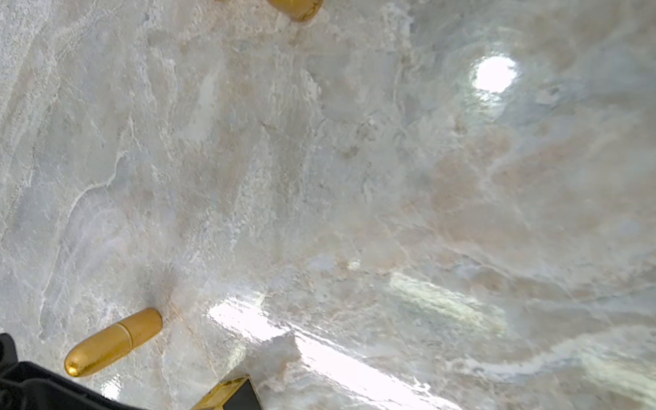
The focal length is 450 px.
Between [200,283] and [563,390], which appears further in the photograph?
[200,283]

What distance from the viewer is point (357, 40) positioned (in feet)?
0.735

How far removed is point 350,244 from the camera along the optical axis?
23.3cm

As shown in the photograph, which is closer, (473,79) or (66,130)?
(473,79)

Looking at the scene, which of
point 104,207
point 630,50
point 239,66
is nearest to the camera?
point 630,50

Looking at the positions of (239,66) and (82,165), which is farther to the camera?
(82,165)

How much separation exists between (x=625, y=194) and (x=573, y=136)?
0.026 metres

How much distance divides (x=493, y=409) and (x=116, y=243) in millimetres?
222

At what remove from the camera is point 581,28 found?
0.675 feet

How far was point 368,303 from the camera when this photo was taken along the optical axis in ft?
0.765

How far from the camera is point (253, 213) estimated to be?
0.244m

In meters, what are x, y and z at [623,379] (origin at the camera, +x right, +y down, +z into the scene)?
(0.107, 0.065, 0.212)

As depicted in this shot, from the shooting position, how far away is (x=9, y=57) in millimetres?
280

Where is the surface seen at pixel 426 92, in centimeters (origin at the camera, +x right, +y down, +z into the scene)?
(3.7, -4.3, 21.9)

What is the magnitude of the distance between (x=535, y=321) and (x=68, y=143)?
10.82 inches

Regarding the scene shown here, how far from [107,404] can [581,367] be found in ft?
0.615

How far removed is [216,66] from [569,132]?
0.507ft

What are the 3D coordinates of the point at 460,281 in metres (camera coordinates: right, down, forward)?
(0.054, 0.033, 0.222)

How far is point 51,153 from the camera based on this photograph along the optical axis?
279 millimetres

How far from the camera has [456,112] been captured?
0.712ft

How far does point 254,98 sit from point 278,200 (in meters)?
0.050

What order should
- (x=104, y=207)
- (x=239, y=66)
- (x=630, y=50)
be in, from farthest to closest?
1. (x=104, y=207)
2. (x=239, y=66)
3. (x=630, y=50)

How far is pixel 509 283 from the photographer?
0.218 m
